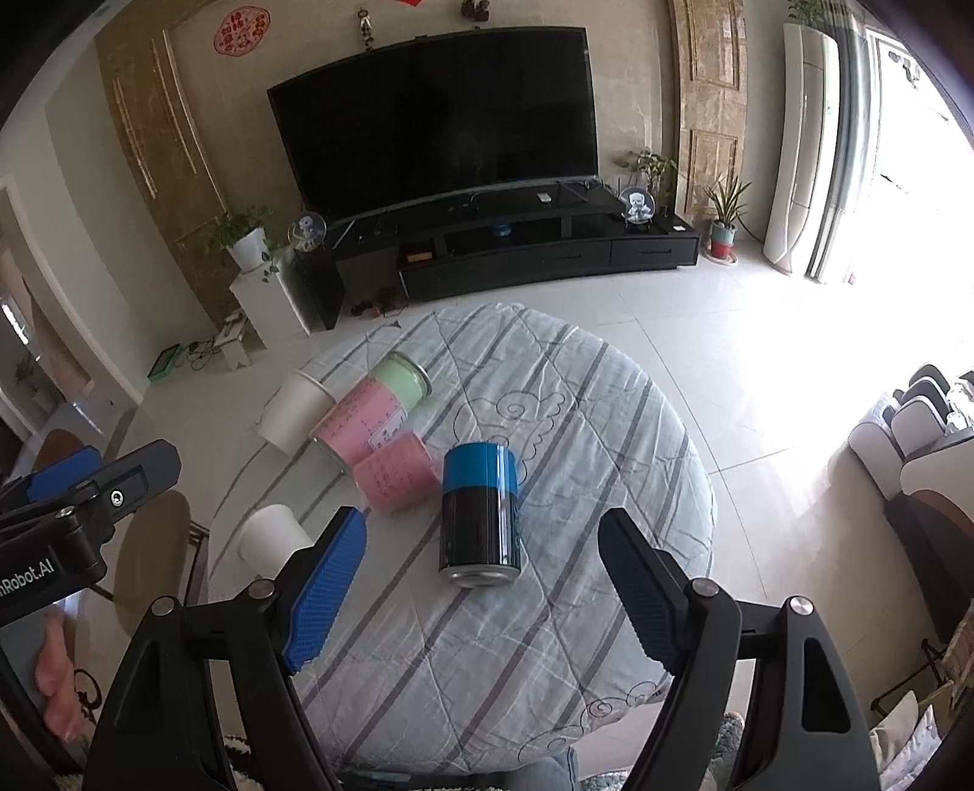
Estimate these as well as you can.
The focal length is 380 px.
Prompt: Wider than 0.1 metres? I mean the pink cup at (397, 476).
a. Yes
b. No
Response: b

Prompt: How far away from the viewer does the striped grey cloth sit?
a. 0.352 metres
b. 0.250 metres
Response: b

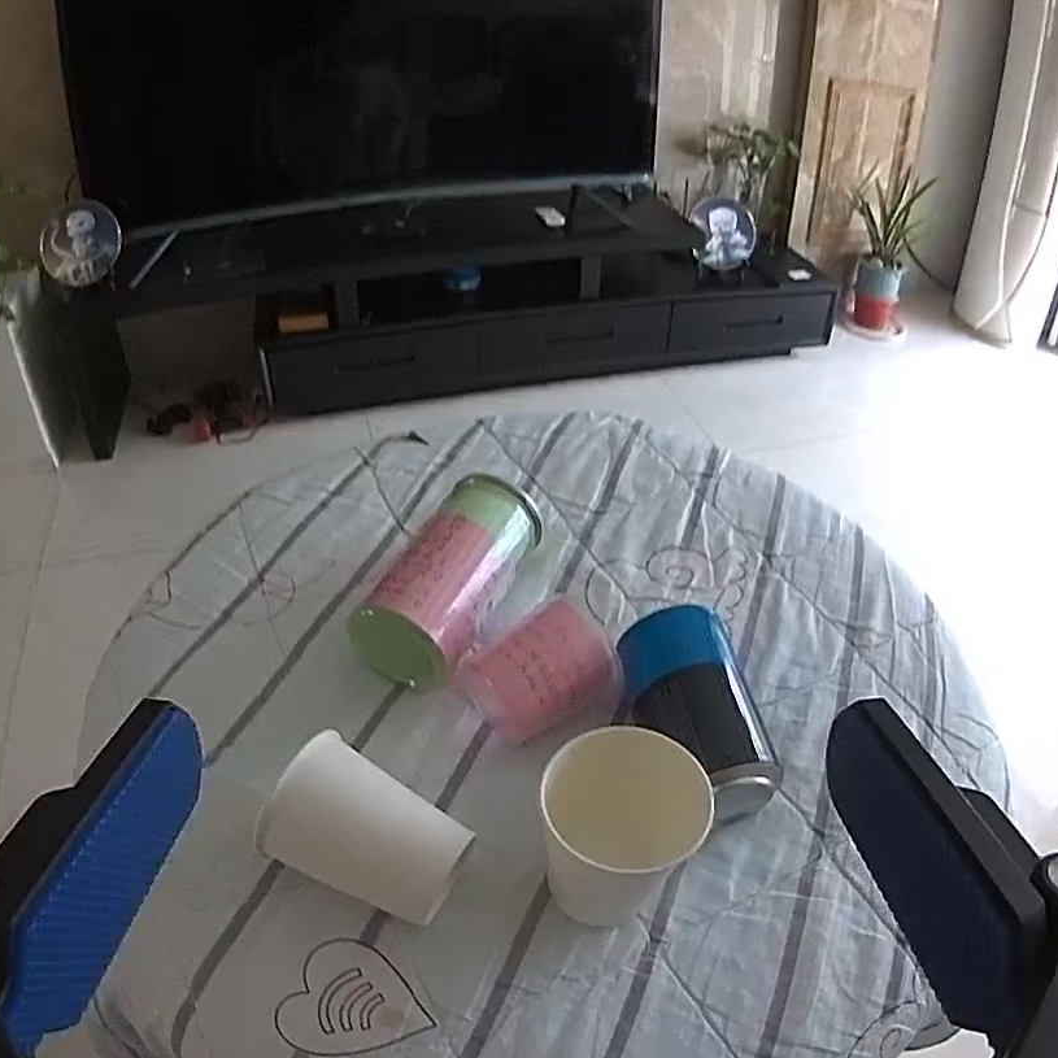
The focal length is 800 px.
Prompt: How far away from the viewer does the pink cup at (551, 671) sit?
a. 0.273 metres
b. 0.621 metres
c. 0.412 metres
d. 0.936 metres
Response: c

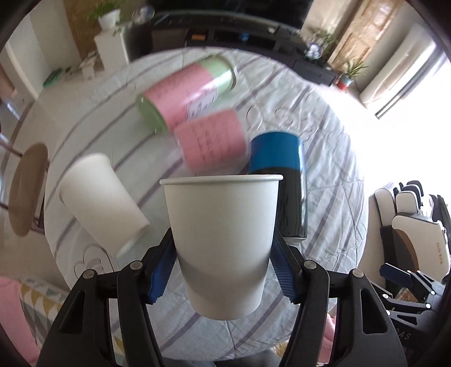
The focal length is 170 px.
Prompt: How far away from the viewer does the striped grey cloth sit?
a. 0.262 metres
b. 0.498 metres
Response: a

